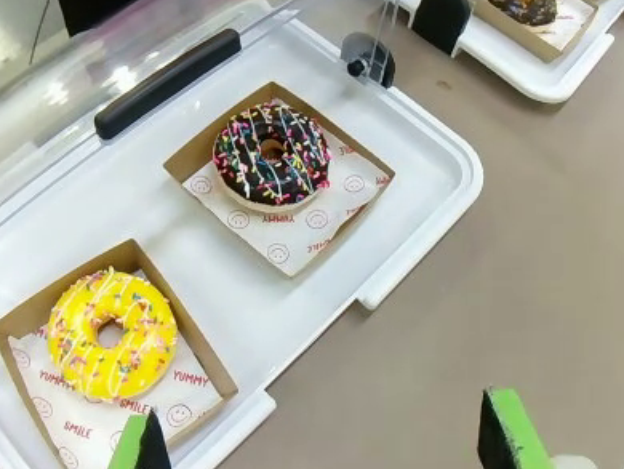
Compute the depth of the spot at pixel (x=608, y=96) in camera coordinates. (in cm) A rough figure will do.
59 centimetres

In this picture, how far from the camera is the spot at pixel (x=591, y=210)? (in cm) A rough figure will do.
52 centimetres

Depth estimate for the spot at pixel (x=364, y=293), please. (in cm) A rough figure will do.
43 centimetres

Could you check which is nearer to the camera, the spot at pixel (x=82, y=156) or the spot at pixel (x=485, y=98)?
the spot at pixel (x=82, y=156)

